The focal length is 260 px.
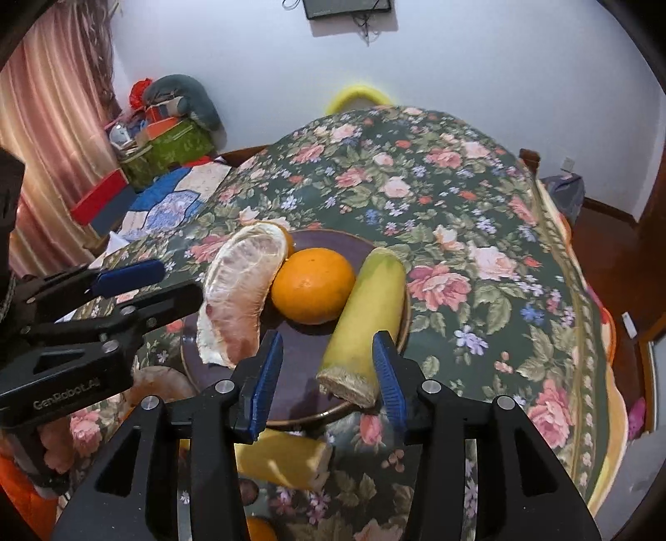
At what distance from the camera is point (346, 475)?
0.12 m

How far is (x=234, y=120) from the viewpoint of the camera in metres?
1.32

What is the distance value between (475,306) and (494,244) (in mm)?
102

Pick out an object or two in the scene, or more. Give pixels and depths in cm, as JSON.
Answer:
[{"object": "pomelo segment", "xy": [237, 291], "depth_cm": 17.8}]

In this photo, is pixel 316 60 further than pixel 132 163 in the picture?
No

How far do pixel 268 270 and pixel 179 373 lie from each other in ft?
0.37

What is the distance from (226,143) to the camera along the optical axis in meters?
1.46

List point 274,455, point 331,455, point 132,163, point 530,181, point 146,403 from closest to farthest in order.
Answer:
point 146,403 → point 274,455 → point 331,455 → point 530,181 → point 132,163

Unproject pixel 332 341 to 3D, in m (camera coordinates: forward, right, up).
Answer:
(0.142, 0.004, -0.037)

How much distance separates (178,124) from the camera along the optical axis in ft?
3.83

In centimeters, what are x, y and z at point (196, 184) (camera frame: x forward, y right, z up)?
(82.1, -47.1, 33.4)

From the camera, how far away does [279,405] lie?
0.504ft

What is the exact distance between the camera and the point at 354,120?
444 millimetres

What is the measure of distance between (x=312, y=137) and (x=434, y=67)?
3.145ft

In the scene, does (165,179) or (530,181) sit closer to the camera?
(530,181)

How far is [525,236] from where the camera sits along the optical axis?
23.8cm

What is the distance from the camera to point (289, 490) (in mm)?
120

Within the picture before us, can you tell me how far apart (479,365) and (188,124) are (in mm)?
1750
